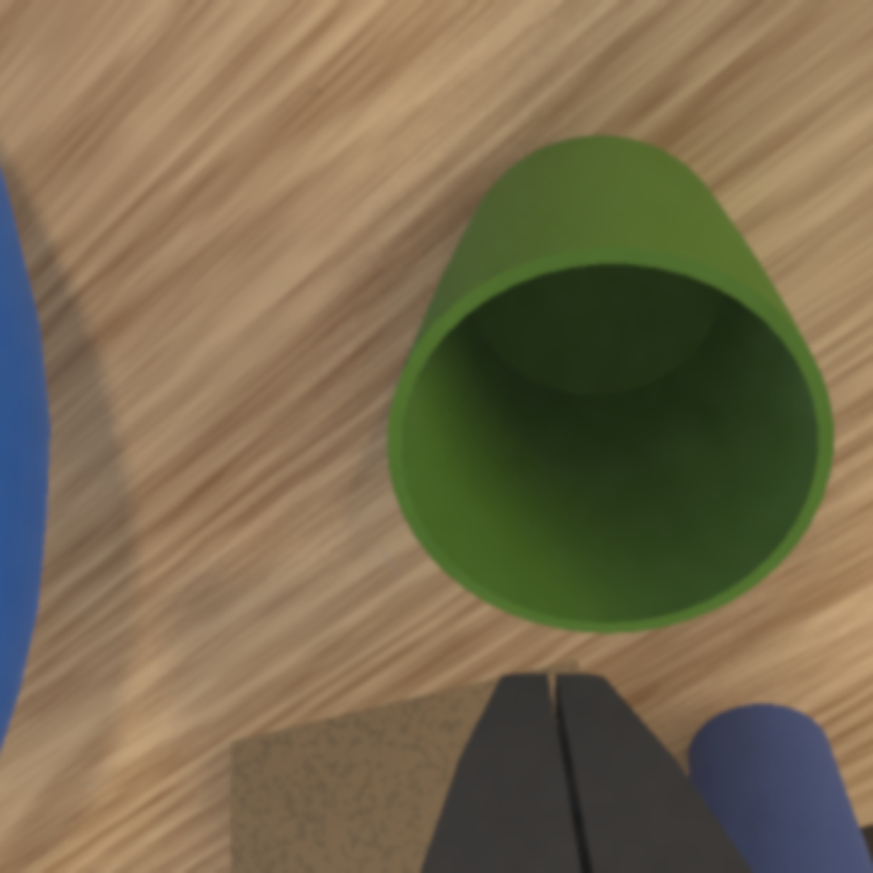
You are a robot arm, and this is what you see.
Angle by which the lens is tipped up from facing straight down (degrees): 30
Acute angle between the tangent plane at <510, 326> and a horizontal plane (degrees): 0
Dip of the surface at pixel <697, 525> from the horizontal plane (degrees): 88
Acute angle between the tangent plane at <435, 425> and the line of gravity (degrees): 2
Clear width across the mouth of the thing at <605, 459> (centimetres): 5.1
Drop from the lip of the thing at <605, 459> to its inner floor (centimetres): 6.3
